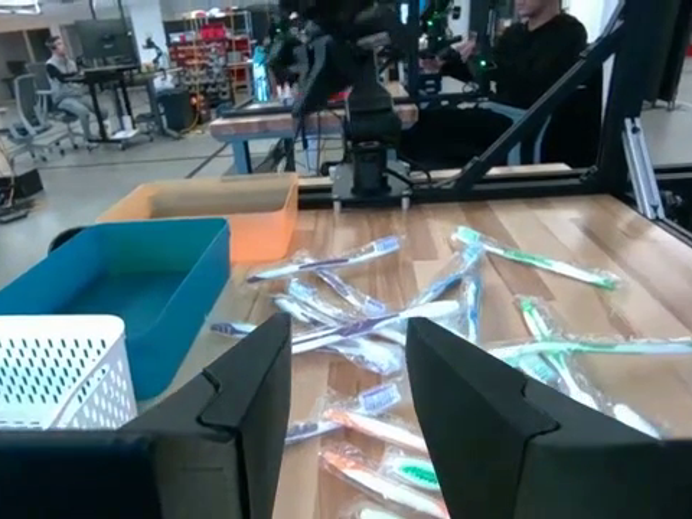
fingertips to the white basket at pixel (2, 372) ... 37 centimeters
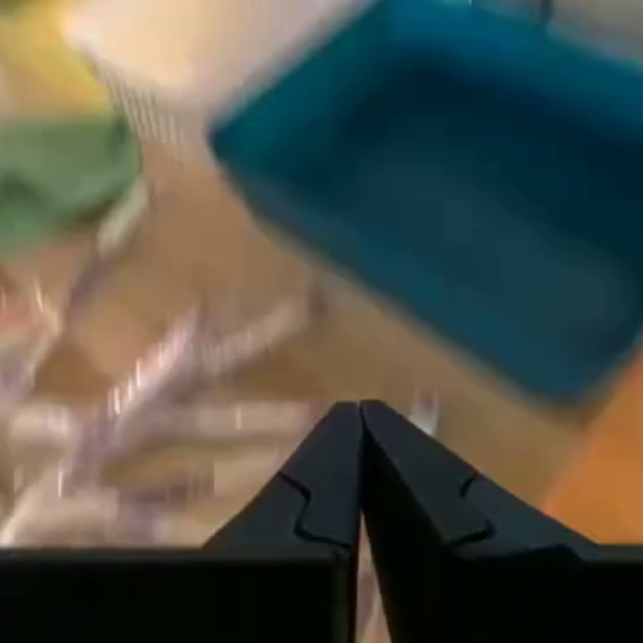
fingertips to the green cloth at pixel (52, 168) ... 39 centimeters
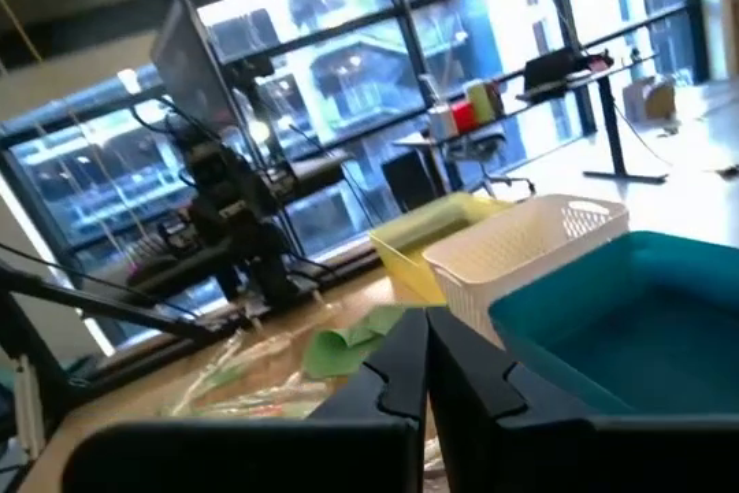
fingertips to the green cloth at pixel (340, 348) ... 45 centimeters
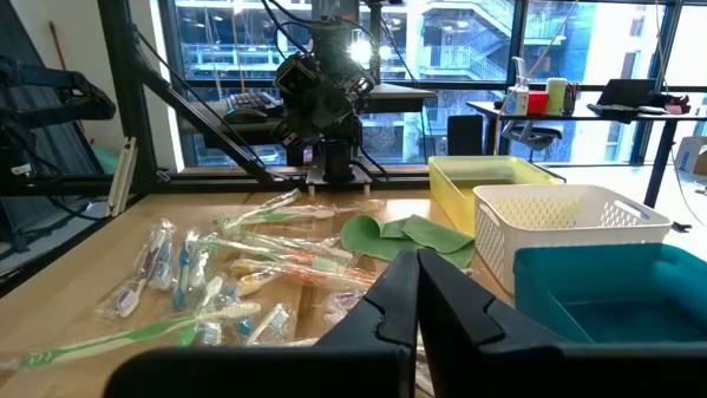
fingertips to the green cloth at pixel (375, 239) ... 44 centimeters
